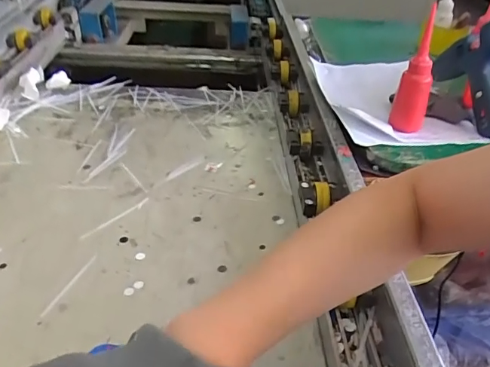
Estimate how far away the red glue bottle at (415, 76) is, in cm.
60.6
